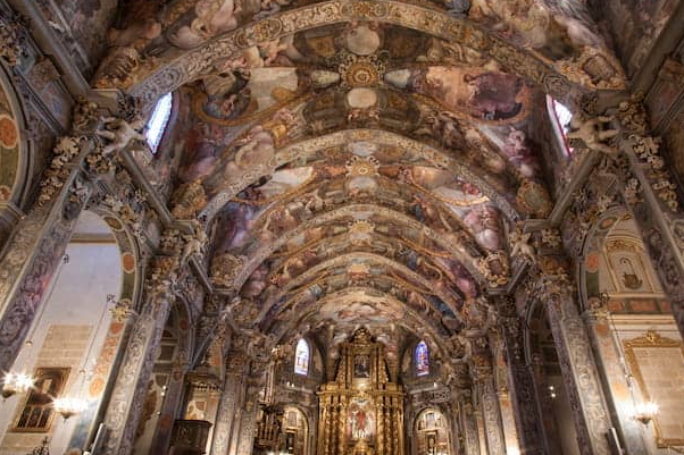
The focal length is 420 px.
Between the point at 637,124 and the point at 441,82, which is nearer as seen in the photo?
the point at 637,124

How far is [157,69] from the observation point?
9.66 metres

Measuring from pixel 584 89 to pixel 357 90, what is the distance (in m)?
6.86

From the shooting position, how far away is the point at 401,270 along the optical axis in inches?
868

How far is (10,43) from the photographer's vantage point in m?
7.18

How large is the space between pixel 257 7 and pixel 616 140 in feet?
27.5

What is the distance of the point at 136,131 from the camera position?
9507mm

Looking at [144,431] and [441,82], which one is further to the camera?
[144,431]

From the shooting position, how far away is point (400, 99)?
1348 cm

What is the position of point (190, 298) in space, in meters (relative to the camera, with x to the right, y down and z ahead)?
(-4.91, 2.35, 14.25)

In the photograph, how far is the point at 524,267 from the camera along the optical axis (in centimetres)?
1308

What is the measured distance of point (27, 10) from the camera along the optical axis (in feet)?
24.3

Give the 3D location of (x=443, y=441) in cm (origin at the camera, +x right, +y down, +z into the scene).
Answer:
(749, 1569, 3041)

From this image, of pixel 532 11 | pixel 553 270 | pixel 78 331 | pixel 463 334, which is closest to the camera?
pixel 532 11

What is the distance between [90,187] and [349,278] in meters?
18.2

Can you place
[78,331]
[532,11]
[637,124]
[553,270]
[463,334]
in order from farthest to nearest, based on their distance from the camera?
1. [463,334]
2. [78,331]
3. [553,270]
4. [532,11]
5. [637,124]

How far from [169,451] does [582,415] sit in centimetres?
1107

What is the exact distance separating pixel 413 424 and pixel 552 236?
1014 inches

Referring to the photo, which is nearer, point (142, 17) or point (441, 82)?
point (142, 17)

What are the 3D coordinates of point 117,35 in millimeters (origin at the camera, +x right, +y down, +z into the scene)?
(-4867, -4194, 9697)

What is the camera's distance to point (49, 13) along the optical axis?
25.8 feet

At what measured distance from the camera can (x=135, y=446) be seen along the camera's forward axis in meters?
14.4

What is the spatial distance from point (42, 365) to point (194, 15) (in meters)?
10.3
